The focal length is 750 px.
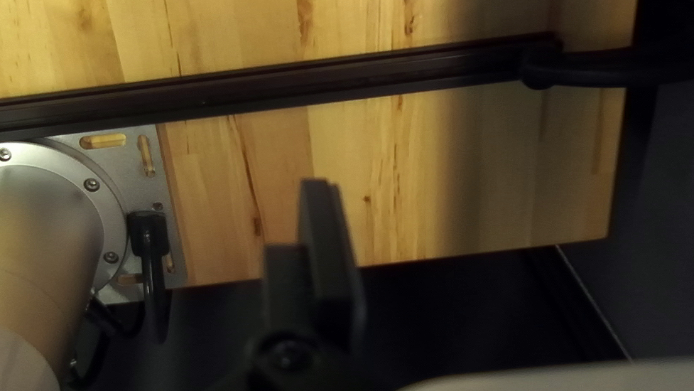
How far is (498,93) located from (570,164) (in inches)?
2.92

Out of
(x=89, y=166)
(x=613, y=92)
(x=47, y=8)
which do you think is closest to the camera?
(x=47, y=8)

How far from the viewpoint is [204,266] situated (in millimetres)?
507

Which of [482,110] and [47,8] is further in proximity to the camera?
[482,110]

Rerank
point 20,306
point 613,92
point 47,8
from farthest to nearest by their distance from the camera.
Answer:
point 613,92, point 47,8, point 20,306

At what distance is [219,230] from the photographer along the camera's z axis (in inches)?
19.43

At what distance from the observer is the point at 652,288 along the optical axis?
0.632 metres

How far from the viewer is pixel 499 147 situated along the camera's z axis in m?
0.493

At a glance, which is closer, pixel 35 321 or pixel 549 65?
pixel 35 321

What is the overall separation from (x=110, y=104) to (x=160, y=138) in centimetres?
3.7

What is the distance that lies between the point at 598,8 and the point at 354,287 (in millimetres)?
386

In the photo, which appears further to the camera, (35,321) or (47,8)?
(47,8)

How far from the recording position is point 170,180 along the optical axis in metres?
0.471

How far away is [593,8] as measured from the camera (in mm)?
453

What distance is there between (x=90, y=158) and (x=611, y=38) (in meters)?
0.316

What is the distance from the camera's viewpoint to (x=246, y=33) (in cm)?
43.2

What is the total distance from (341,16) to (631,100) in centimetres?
26.2

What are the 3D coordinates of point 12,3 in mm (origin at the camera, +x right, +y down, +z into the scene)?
(-188, -108, 406)

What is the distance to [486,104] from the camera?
47.5cm

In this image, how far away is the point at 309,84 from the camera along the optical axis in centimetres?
44.6

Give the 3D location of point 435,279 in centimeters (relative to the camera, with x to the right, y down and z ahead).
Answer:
(7.5, 7.3, 66.7)

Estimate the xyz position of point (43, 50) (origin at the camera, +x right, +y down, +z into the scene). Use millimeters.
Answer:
(-176, -84, 421)

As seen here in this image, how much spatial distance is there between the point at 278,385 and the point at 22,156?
392 mm
